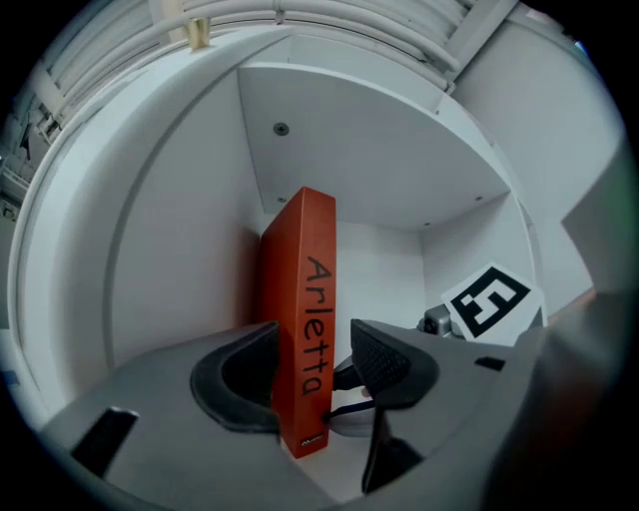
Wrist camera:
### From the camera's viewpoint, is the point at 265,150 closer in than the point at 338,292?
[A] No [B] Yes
B

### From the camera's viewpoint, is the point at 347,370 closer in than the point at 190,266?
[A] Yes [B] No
B

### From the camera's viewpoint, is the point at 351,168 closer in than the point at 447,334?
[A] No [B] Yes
A

